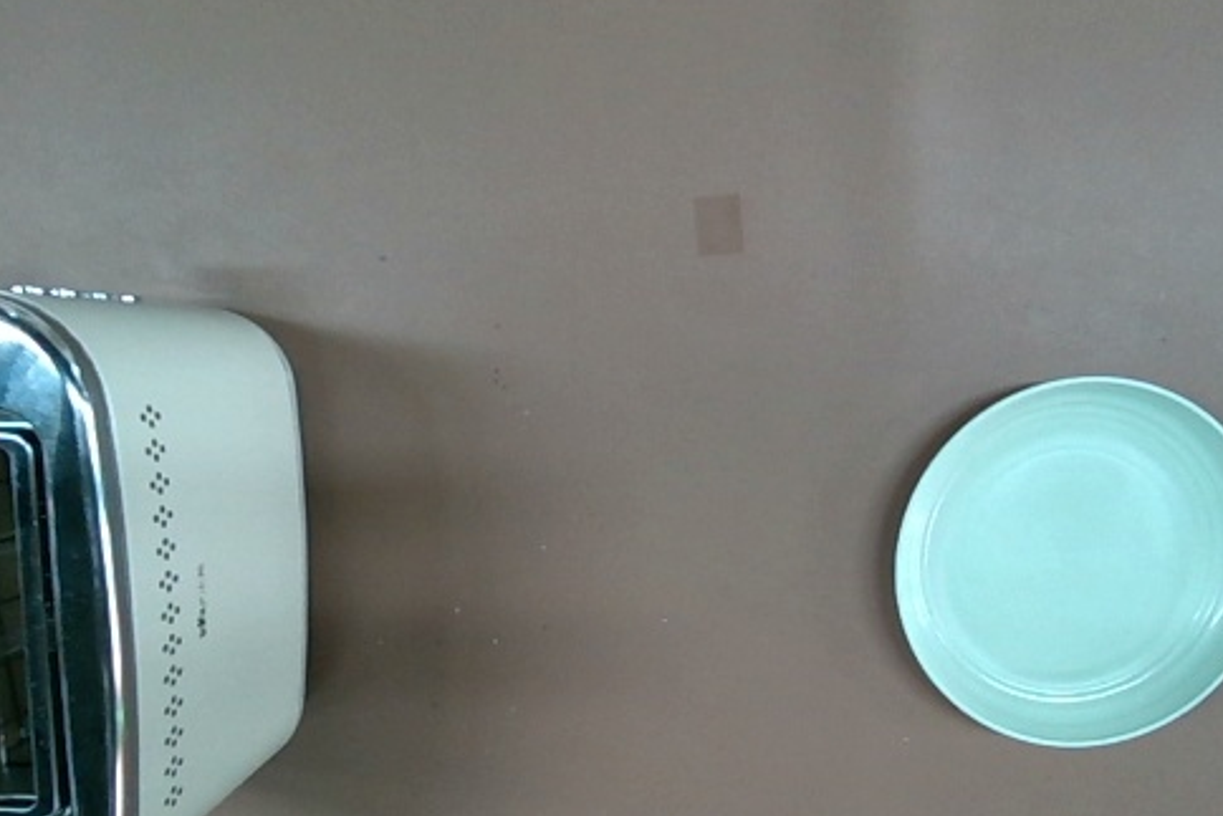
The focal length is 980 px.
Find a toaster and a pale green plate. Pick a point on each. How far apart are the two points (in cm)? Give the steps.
Toaster: at (190, 572), depth ≈ 40.4 cm
Pale green plate: at (1085, 559), depth ≈ 52.6 cm
Offset across the image ≈ 41.7 cm
Depth offset = 52.6 - 40.4 = 12.2 cm
Straight-line distance = sqrt(offset across the image^2 + depth offset^2) = sqrt(41.7^2 + 12.2^2) = 43.4 cm
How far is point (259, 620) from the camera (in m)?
0.463
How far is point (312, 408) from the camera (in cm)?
52.4
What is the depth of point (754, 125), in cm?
50.0
